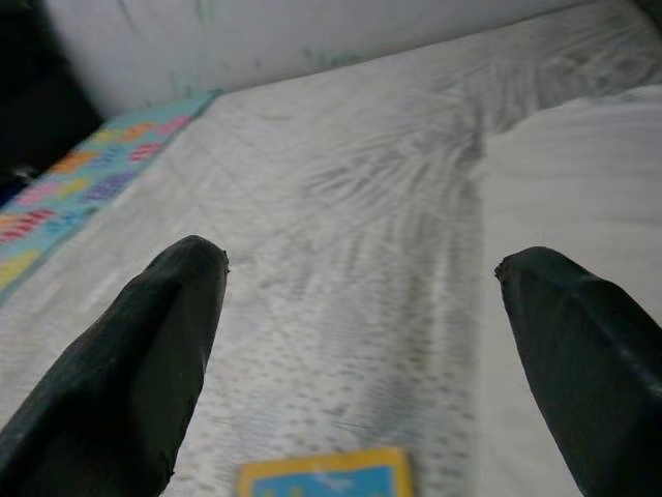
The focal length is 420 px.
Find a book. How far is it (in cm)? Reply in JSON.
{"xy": [326, 478], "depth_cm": 39.3}
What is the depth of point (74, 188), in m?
1.249
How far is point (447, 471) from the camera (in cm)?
37.7
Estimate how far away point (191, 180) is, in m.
1.018
